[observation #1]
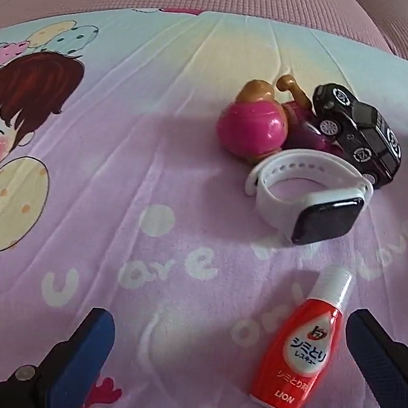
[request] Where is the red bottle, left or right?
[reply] Right.
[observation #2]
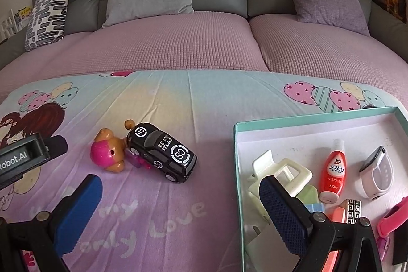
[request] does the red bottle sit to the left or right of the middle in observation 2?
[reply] Right.
